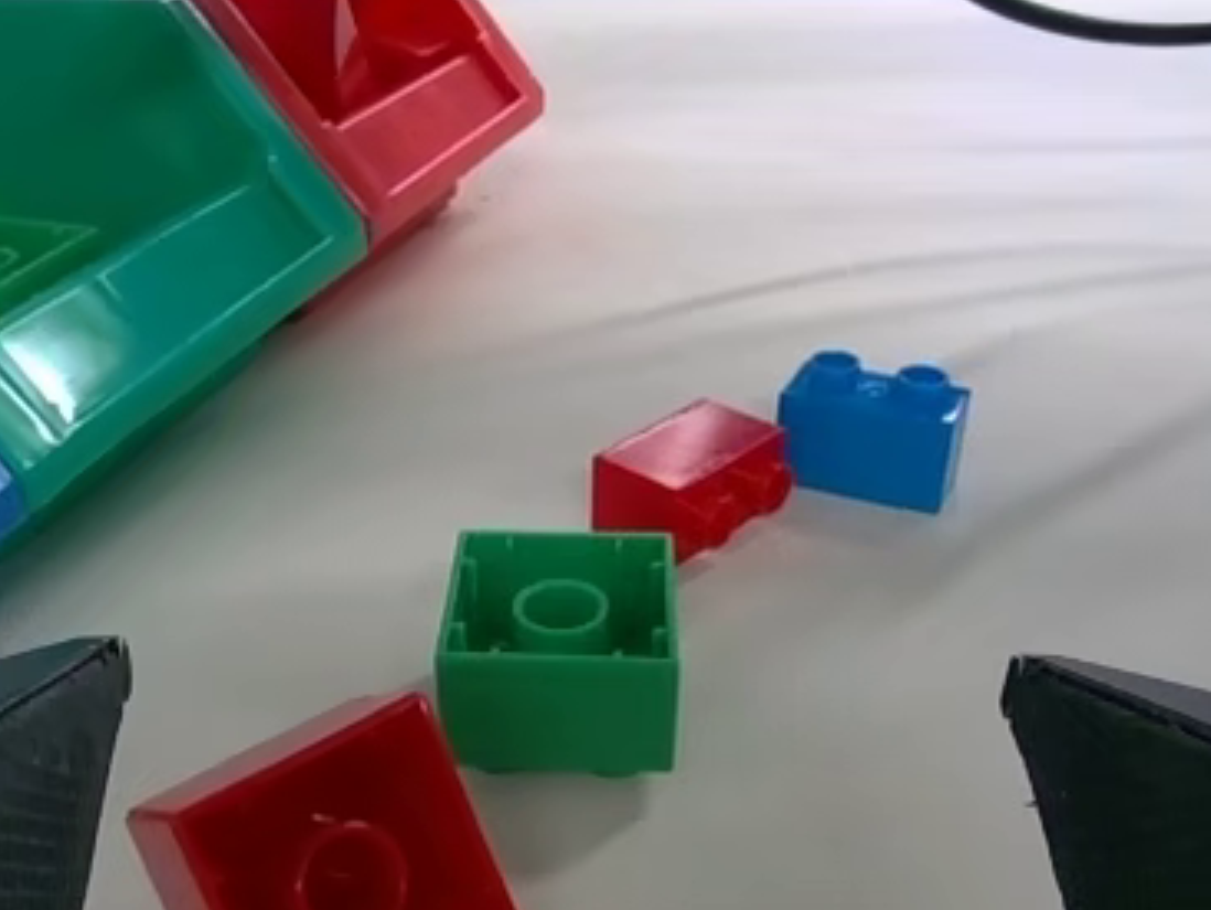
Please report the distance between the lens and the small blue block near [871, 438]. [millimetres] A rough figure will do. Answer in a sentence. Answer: The estimated depth of the small blue block near [871, 438] from the camera is 241 mm.
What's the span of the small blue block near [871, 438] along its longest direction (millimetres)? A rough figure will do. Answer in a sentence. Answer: At full length, the small blue block near [871, 438] measures close to 33 mm.
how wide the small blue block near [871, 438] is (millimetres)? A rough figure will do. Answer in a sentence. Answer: Width-wise, the small blue block near [871, 438] comes in at 23 mm.
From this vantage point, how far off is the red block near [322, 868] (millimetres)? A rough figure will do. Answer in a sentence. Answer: From the lens, the red block near [322, 868] is about 143 mm away.
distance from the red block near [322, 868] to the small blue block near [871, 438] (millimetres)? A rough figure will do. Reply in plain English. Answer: Straight-line distance, the red block near [322, 868] to the small blue block near [871, 438]: 146 mm.
